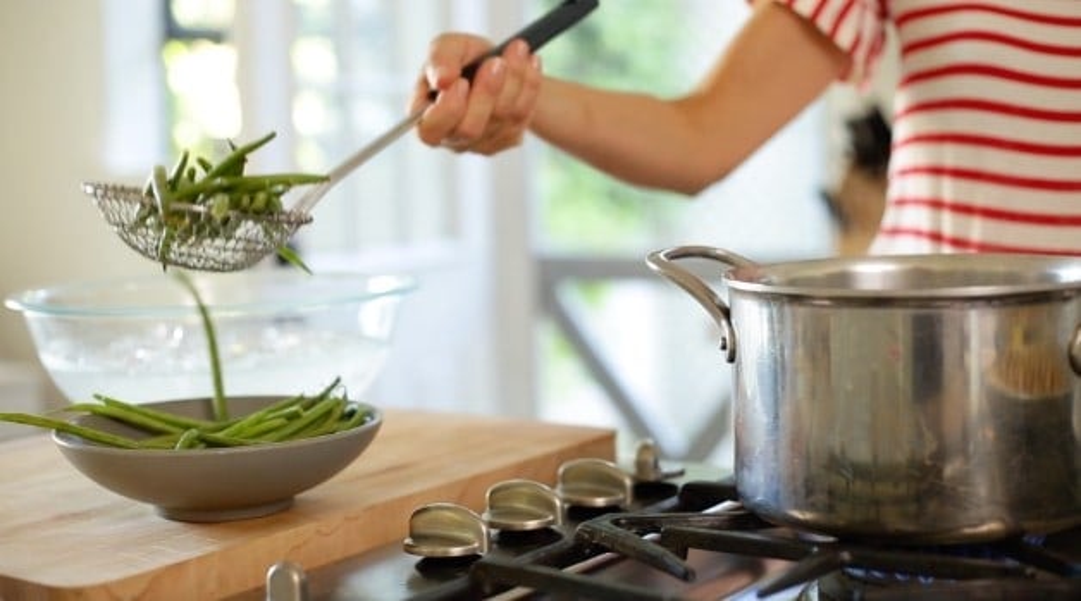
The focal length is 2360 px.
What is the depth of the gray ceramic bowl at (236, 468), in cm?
154.7
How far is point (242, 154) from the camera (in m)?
1.694
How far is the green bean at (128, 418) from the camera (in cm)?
163.6
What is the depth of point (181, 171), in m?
1.687
